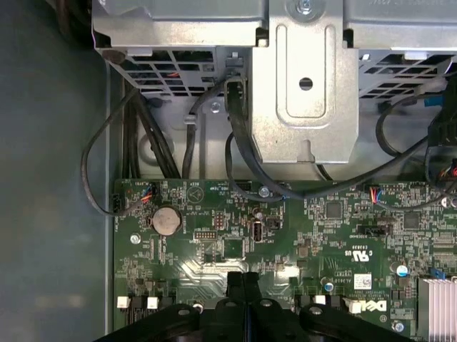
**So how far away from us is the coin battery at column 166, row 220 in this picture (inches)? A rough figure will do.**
It's 8 inches away.

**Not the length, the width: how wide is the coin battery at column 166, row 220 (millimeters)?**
It measures about 22 millimeters.

